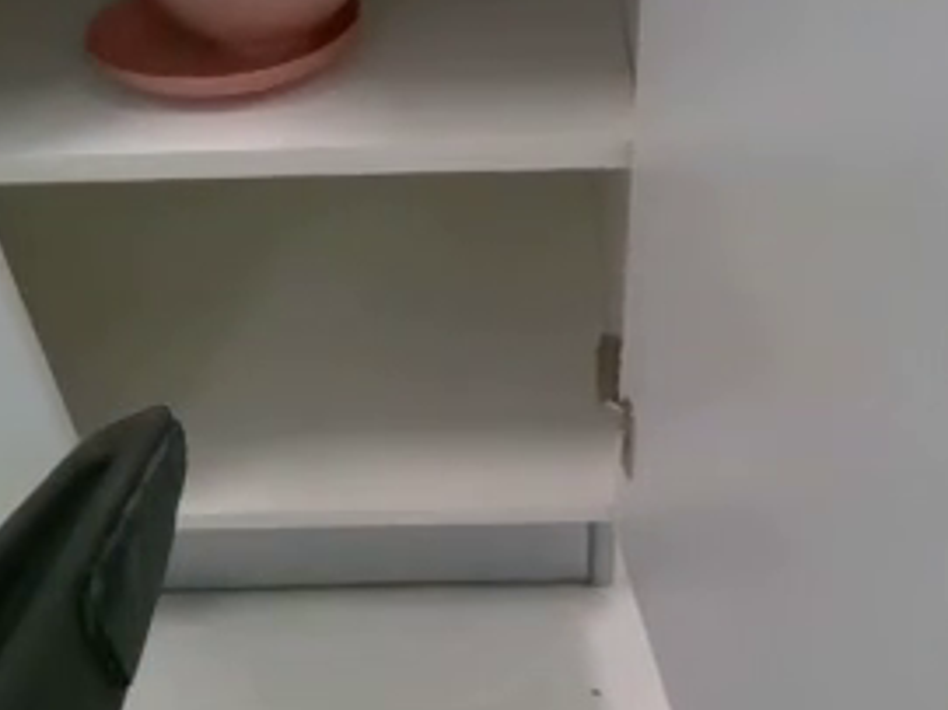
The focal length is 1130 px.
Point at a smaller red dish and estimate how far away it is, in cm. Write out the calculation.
Location: (152, 54)
Opposite edges: (88, 43), (343, 51)
Span in the image = sqrt((343 - 88)^2 + (51 - 43)^2) = 255 px
True span ≈ 16.0 cm
Depth = focal length * true span / span in the image = 1130 * 16.0 / 255 = 70.9 cm
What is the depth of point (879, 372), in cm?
36.8
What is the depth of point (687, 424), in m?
0.607
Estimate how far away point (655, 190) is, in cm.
60.2
